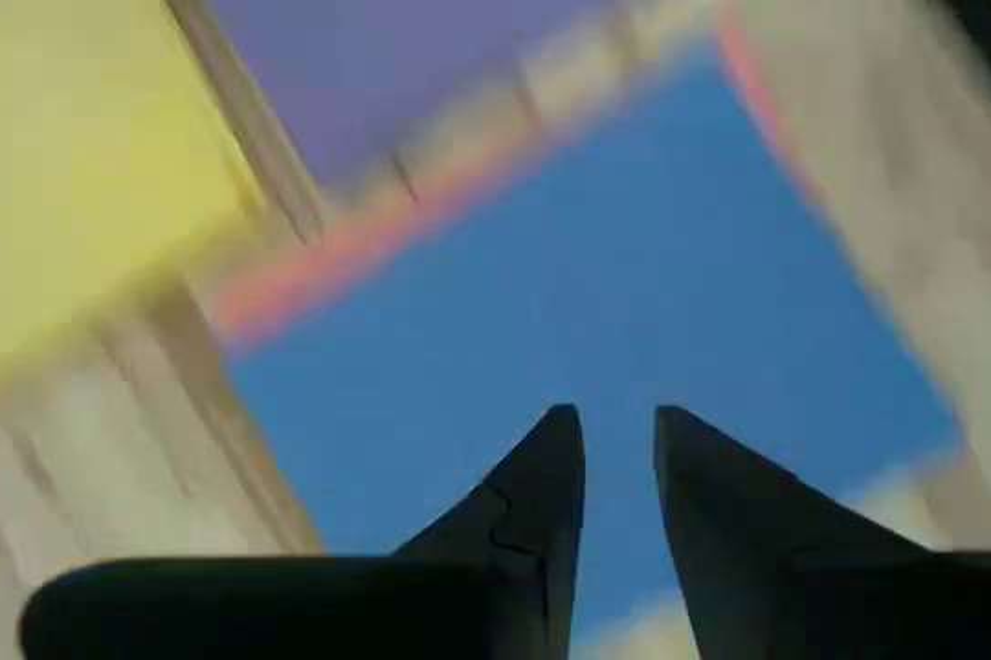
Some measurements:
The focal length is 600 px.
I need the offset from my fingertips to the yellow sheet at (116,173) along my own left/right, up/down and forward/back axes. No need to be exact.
Left 27 cm / up 2 cm / forward 26 cm

